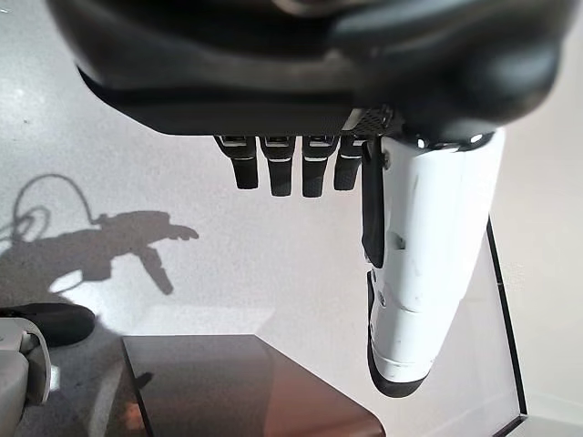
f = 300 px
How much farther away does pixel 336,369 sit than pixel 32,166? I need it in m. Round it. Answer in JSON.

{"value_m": 0.29}

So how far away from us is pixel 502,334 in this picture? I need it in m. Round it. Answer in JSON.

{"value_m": 1.44}

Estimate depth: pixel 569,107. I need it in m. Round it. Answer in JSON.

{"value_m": 1.21}

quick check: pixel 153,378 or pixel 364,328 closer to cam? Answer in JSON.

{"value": "pixel 153,378"}

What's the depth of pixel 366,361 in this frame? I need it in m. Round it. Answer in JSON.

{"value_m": 0.87}

